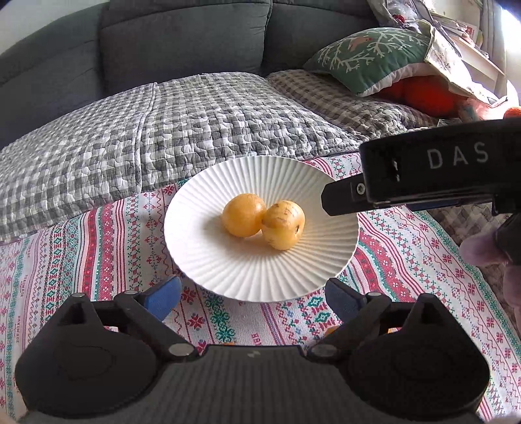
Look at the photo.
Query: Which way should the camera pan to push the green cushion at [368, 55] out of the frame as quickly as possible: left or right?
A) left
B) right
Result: A
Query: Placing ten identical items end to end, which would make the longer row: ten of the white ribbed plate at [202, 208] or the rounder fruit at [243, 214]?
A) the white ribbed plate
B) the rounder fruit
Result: A
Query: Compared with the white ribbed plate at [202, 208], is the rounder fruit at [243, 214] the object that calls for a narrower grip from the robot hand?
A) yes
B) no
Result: A
